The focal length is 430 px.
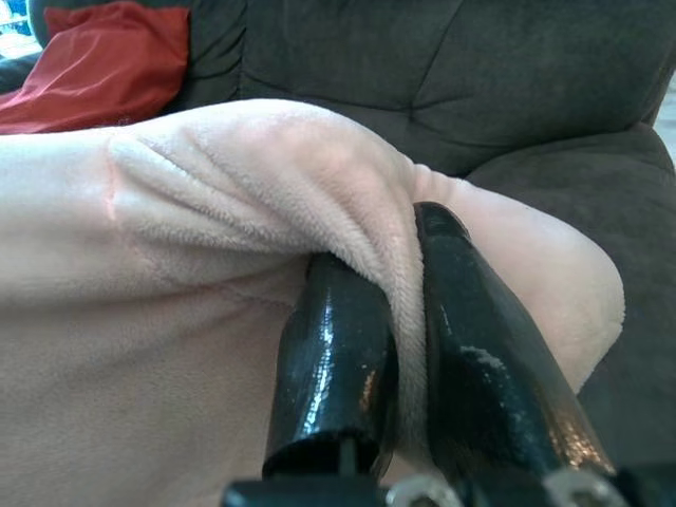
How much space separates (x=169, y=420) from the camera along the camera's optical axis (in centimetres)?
9.4

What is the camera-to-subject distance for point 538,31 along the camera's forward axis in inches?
22.34

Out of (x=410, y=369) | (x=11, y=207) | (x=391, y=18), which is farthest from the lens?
(x=391, y=18)

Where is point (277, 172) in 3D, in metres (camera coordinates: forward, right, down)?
(0.068, -0.010, -0.011)

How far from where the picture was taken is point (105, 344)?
0.089 meters

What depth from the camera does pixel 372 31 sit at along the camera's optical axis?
0.668 meters

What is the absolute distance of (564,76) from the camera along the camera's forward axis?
0.564m

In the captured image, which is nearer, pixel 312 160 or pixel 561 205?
pixel 312 160

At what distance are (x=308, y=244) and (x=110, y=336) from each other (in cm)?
5.1

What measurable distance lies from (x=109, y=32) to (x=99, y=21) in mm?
57

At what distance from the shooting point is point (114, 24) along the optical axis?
2.792ft

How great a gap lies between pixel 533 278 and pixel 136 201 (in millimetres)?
82

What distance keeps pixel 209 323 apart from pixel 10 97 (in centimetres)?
104.6

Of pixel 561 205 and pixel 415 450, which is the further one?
pixel 561 205

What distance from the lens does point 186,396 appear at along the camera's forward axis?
0.094 meters

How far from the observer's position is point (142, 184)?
78 mm

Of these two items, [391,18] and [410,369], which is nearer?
[410,369]

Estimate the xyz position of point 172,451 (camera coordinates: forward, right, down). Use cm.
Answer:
(9.6, -3.9, 4.8)

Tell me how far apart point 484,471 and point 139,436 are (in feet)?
0.247

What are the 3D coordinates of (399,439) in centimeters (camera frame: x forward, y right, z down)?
(6.1, 0.8, 2.8)

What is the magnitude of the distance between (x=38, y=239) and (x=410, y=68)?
652 millimetres

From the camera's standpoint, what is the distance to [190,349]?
91 mm

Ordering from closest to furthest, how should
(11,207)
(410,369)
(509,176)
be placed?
1. (410,369)
2. (11,207)
3. (509,176)
